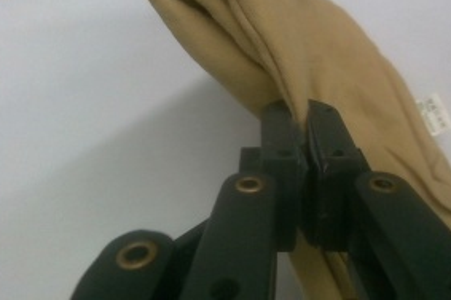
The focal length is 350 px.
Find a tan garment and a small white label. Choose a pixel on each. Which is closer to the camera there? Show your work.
Tan garment: at (284, 43), depth ≈ 10.9 cm
Small white label: at (434, 114), depth ≈ 24.8 cm
Compare the depths: 10.9 < 24.8
Answer: tan garment
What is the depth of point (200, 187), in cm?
17.5
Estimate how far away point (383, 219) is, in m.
0.062
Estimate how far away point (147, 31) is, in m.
0.227
